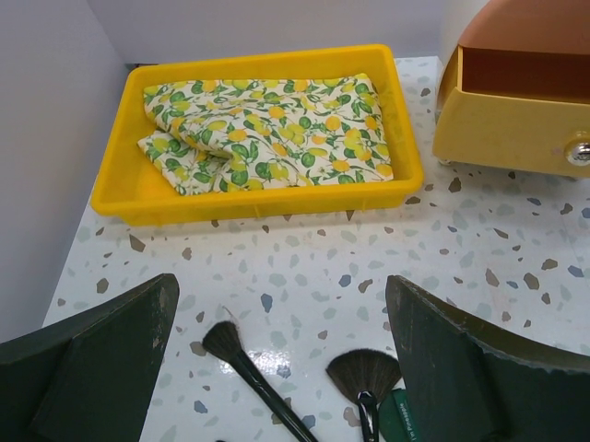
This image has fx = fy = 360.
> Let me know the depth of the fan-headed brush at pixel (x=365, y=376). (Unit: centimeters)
33.7 centimeters
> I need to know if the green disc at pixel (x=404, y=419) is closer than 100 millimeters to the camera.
Nope
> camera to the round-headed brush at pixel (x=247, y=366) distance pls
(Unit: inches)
13.9 inches
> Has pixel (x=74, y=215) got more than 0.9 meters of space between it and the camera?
Nope
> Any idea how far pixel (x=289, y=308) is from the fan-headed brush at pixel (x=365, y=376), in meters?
0.102 meters
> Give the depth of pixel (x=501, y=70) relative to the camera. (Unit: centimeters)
38.4 centimeters
